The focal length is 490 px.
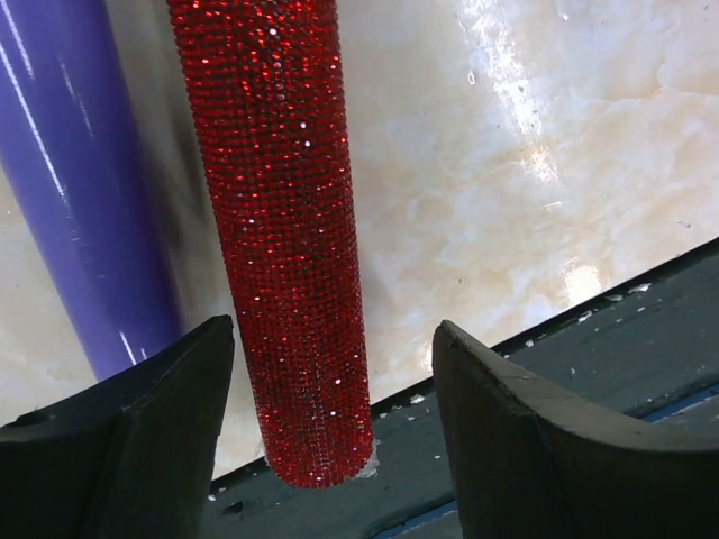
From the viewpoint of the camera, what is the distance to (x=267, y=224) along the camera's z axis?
0.392 ft

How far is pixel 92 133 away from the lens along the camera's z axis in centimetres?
10.9

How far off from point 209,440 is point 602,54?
16.0 cm

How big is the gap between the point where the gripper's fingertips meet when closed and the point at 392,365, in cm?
5.0

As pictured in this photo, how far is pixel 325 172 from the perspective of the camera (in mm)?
120

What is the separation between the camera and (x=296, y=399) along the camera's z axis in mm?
143

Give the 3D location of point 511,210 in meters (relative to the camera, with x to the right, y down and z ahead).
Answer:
(0.052, -0.020, 0.170)

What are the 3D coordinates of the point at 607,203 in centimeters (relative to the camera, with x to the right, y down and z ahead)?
(8.6, -2.3, 17.3)

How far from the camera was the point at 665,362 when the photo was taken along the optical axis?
0.20 meters

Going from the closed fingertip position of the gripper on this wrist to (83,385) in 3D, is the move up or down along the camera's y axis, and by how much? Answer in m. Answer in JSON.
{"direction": "down", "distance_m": 0.025}

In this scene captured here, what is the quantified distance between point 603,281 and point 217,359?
0.14 metres

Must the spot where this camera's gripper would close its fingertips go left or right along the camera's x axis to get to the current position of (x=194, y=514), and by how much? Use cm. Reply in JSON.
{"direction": "left", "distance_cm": 2.9}

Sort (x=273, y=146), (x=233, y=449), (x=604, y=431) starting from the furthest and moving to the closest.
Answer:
(x=233, y=449) → (x=273, y=146) → (x=604, y=431)

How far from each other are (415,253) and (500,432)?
0.294ft

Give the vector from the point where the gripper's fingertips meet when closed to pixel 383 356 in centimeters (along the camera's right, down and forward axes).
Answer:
(1.9, 1.4, 3.9)

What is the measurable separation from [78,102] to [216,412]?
83mm

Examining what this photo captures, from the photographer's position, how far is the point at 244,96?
10.7 cm

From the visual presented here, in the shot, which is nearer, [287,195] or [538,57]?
[287,195]

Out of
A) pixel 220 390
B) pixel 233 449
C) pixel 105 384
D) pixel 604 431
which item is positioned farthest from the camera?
pixel 233 449

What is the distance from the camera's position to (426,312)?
0.18m

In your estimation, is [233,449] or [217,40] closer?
[217,40]

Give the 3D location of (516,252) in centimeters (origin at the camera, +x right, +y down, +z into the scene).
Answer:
(5.5, -0.6, 17.6)

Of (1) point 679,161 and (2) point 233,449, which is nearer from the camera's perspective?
(1) point 679,161

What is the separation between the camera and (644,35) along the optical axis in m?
0.15

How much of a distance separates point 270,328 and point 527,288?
0.328 ft

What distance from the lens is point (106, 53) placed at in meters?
0.11

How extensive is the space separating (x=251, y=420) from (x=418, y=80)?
14.0 cm
